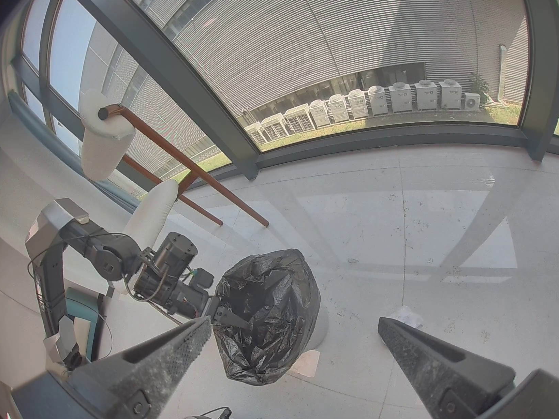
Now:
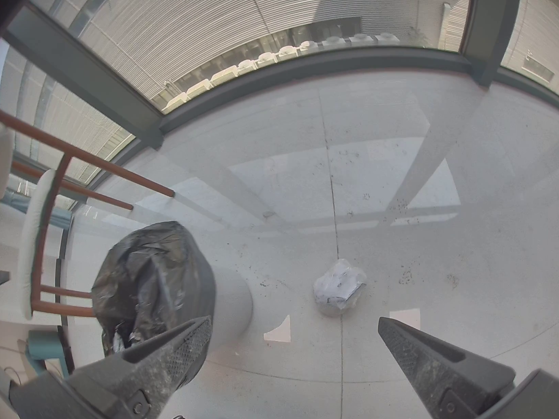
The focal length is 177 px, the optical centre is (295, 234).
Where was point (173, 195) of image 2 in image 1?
[267, 225]
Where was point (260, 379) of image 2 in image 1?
[315, 391]
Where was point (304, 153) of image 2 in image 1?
[384, 216]
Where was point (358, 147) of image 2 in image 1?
[427, 217]
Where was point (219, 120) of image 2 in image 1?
[311, 171]
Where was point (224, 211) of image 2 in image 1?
[313, 251]
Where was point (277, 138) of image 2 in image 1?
[363, 199]
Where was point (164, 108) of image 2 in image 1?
[261, 146]
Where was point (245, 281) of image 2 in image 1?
[324, 309]
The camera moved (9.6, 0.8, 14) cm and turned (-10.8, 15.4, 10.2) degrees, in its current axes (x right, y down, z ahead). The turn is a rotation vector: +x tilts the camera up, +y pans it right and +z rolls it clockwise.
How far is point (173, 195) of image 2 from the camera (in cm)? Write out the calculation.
Same point in image 1: (267, 225)
Lens distortion: too large to triangulate
Depth ≈ 56.3 cm
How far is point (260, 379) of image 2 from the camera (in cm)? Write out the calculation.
Same point in image 1: (315, 391)
Lens distortion: too large to triangulate
Depth ≈ 35.1 cm
